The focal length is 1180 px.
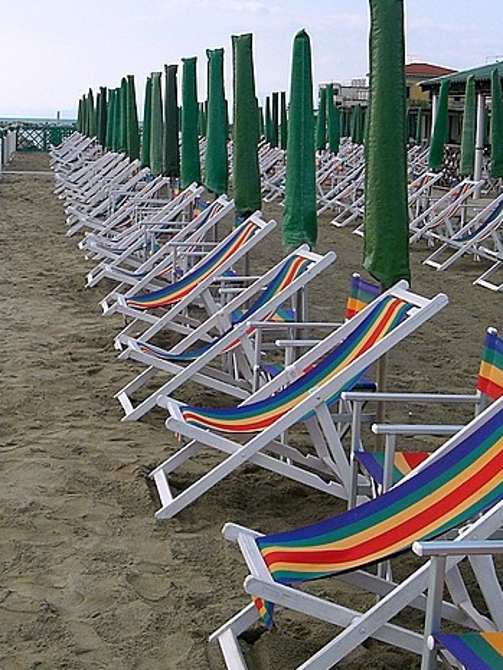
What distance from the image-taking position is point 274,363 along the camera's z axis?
582 cm

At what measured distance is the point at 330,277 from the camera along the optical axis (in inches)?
380

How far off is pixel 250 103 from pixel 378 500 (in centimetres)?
511

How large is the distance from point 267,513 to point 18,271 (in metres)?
6.15

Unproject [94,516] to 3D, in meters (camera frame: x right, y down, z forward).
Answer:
(-0.52, 0.60, 3.90)

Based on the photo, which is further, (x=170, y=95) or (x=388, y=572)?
(x=170, y=95)

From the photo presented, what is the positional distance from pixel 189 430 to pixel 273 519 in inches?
16.3

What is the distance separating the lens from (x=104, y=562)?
11.6ft

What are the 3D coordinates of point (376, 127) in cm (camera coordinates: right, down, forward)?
(47, -78, 441)

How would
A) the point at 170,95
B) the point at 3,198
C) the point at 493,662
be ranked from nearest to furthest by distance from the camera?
the point at 493,662 → the point at 170,95 → the point at 3,198

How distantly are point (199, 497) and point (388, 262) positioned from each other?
3.80 feet

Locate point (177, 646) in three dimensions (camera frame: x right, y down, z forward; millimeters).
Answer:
(-185, 781, 3001)

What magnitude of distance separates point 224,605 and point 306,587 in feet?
0.92

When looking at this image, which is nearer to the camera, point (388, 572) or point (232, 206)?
point (388, 572)

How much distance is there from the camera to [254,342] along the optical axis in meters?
5.21

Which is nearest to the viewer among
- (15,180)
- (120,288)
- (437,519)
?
(437,519)

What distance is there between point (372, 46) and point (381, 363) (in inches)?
47.6

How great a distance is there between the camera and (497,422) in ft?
10.1

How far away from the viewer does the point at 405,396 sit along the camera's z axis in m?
3.71

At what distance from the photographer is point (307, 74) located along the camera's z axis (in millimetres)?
6689

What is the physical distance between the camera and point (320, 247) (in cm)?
1270

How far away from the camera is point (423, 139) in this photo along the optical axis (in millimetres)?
23946

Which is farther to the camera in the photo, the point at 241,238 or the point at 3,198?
the point at 3,198
